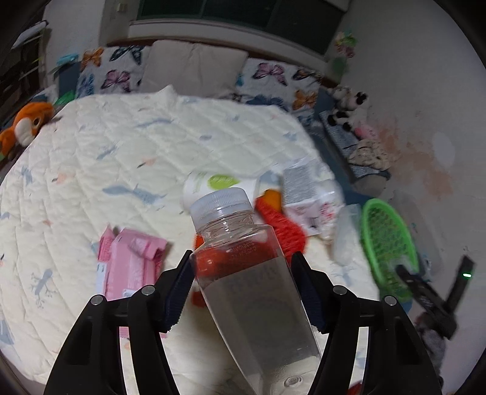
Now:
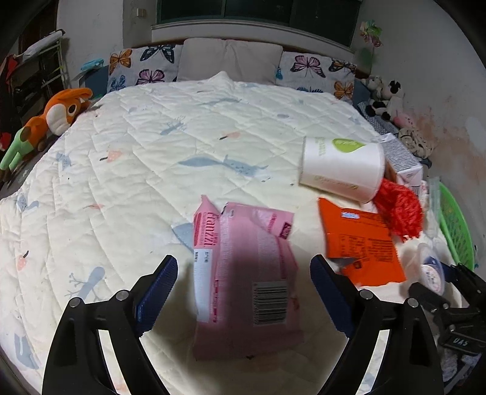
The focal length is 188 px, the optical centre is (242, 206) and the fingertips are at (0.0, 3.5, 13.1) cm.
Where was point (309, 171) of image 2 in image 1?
[187, 205]
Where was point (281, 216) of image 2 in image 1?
[154, 243]
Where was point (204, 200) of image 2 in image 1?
[108, 227]
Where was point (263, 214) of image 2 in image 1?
[141, 242]
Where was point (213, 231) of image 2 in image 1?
[109, 250]
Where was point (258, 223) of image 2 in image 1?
[134, 249]
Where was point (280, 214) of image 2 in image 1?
[154, 241]
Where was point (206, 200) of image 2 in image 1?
[108, 228]
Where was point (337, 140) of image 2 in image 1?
[214, 178]
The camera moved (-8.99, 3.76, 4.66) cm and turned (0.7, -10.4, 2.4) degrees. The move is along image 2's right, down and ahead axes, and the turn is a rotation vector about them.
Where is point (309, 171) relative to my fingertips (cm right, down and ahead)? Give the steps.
Match in image 1: (187, 205)
Lens distortion: too large to triangulate
Estimated depth ≈ 17.3 cm
Right of the camera ≈ 6.6 cm
Down from the camera ≈ -3.4 cm
Offset = (right, down, depth) − fingertips = (6.6, -3.4, 17.3) − (0.0, 3.5, 13.1) = (6.6, -6.9, 4.2) cm
Between the fingers? no
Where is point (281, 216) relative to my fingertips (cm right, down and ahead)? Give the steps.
Match in image 1: (154, 243)
Lens distortion: too large to triangulate
Estimated depth ≈ 15.3 cm
Right of the camera = (x − centre x) × depth ÷ focal length = (281 − 242) × 15.3 ÷ 188 = 3.2 cm
Down from the camera = (y − centre y) × depth ÷ focal length = (216 − 206) × 15.3 ÷ 188 = 0.8 cm
Offset = (right, down, depth) − fingertips = (3.2, 0.8, 15.3) − (0.0, 3.5, 13.1) = (3.2, -2.7, 2.2) cm
Between the fingers? no
